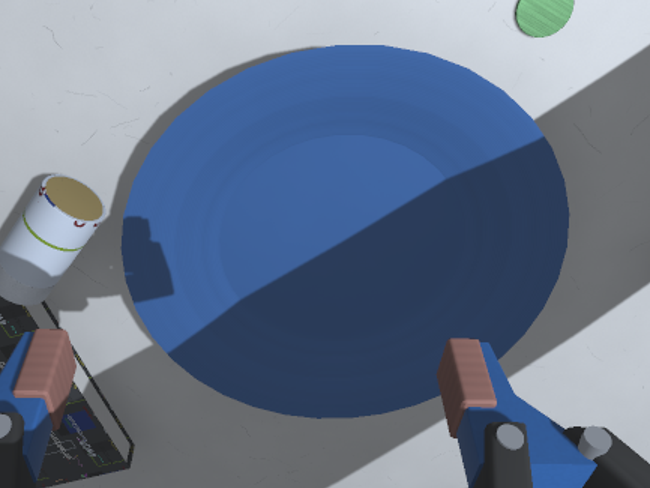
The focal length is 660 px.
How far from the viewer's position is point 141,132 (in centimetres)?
30.9

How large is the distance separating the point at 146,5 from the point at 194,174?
79mm

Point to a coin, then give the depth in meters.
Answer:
[544,8], 0.292 meters

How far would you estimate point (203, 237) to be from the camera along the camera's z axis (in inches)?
13.24

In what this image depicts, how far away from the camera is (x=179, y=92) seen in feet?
0.985

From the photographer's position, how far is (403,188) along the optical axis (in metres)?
0.333

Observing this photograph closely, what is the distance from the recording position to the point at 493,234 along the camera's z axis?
1.138 feet

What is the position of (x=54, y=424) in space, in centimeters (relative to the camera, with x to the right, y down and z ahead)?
(-5.1, 3.4, 12.2)

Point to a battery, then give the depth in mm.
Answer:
[45,239], 300 mm

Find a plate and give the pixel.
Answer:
[343, 228]

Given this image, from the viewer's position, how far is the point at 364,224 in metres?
0.343

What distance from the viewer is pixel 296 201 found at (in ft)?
1.091

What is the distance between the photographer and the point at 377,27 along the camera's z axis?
11.49 inches

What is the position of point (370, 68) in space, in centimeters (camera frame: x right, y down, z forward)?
(1.9, -7.6, 28.5)
